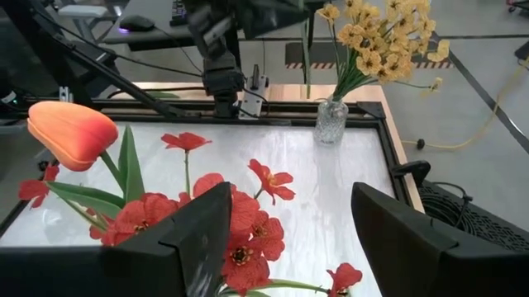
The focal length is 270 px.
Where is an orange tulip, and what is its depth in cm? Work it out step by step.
Pixel: (74, 130)
Endpoints: (44, 101), (99, 154)
Apparent span = √((99 − 44)² + (154 − 101)²) = 76 px
Actual span ≈ 4.0 cm
Distance = focal length × actual span / apparent span = 270 × 4.0 / 76 = 14.2 cm
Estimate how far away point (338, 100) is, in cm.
53.7
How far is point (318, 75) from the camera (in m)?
2.267
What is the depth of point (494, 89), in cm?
214.7
